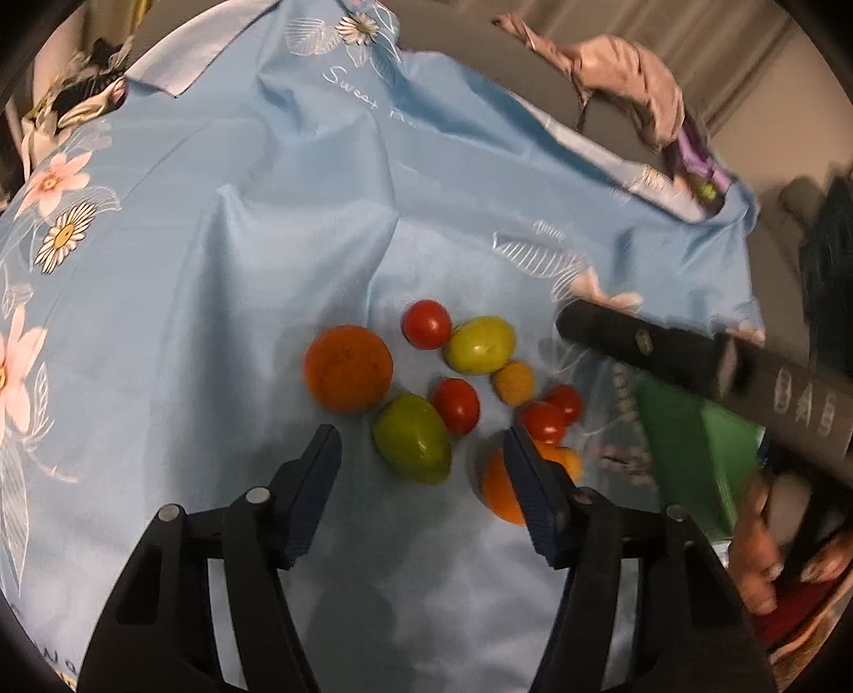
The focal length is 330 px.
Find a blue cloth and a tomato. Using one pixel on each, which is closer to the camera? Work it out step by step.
Blue cloth: pixel (321, 181), depth ≈ 20.4 cm
Tomato: pixel (454, 398), depth ≈ 16.7 cm
Depths: 16.7 < 20.4
Closer to the camera: tomato
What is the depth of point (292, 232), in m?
0.17
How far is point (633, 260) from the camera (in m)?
0.37
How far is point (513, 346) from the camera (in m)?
0.20
